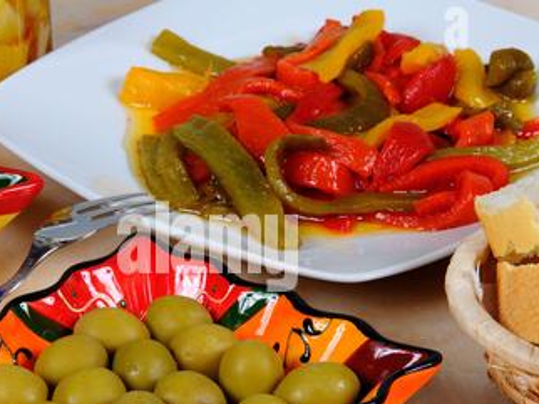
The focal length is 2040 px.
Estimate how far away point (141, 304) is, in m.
0.63
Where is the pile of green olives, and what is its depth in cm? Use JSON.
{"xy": [158, 403], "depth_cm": 57.3}
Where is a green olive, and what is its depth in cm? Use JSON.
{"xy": [318, 391], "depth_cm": 57.6}
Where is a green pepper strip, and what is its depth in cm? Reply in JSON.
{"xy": [320, 205], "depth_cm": 70.9}
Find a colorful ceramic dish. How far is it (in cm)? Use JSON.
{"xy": [134, 292], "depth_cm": 63.5}
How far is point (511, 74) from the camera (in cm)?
79.3
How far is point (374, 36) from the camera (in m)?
0.80
